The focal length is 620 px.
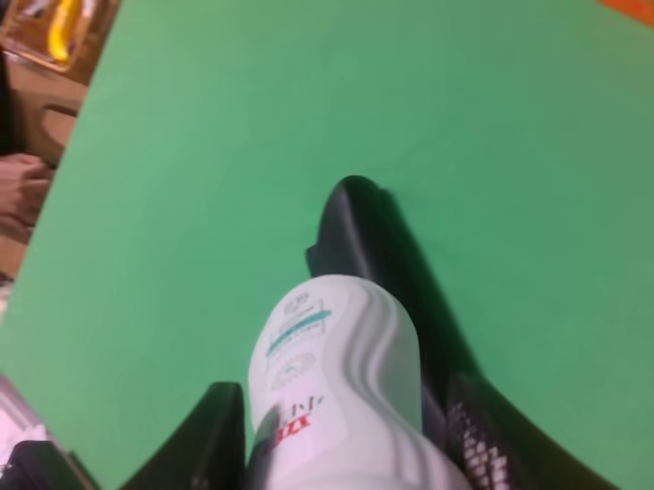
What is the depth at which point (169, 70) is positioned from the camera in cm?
59.2

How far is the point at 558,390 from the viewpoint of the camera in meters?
0.308

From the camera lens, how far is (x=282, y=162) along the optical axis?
472 millimetres

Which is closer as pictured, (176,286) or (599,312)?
(599,312)

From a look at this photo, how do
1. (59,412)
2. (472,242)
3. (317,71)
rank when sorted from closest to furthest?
(472,242) < (317,71) < (59,412)

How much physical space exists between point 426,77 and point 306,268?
5.95 inches

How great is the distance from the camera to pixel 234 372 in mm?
444

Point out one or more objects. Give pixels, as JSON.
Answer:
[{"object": "bottle", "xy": [337, 374]}]

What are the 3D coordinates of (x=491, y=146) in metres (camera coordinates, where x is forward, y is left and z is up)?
(0.366, -0.095, 0.058)

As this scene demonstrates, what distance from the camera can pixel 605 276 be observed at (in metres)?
0.309

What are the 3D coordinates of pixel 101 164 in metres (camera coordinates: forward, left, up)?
(0.621, 0.225, 0.081)

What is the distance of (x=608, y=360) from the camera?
298 mm

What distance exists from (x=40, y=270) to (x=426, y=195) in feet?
1.453

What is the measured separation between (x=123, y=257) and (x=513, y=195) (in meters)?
0.359

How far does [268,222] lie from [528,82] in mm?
206

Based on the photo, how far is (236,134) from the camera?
513mm

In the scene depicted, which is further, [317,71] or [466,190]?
[317,71]

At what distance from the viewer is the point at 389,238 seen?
0.387 metres
